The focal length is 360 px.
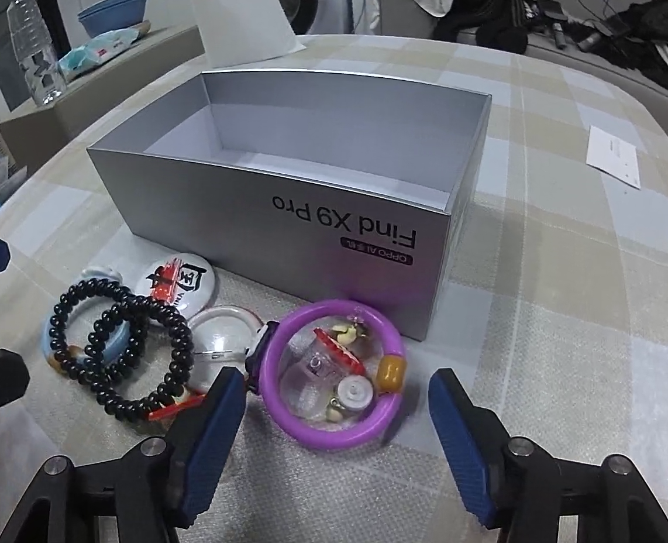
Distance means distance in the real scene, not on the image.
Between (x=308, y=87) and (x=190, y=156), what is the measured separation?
0.095m

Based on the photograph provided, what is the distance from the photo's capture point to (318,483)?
105 millimetres

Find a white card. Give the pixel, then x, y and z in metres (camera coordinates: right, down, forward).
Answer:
(616, 154), at (0.236, -0.100, 0.222)

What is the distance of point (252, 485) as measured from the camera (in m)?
0.105

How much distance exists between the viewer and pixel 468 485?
0.230 feet

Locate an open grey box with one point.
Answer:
(270, 203)

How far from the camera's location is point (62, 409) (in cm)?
12.3

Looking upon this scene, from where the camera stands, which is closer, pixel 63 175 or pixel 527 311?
pixel 527 311

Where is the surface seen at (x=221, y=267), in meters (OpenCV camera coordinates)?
(-0.055, -0.002, 0.171)

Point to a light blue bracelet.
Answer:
(118, 345)

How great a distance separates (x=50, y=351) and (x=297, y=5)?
4.766ft

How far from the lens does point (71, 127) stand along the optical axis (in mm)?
376

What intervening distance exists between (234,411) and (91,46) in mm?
640

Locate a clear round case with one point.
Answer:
[224,336]

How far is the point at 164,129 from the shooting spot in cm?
19.4

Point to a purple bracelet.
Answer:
[329, 436]

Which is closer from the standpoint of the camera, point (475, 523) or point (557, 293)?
point (475, 523)

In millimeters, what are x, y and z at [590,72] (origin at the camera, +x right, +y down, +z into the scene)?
(759, -600, 750)

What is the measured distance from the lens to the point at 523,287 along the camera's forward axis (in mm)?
149

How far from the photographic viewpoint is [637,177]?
0.202 m

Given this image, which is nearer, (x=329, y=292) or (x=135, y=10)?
(x=329, y=292)

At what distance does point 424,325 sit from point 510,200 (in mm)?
109

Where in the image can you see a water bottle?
(33, 49)
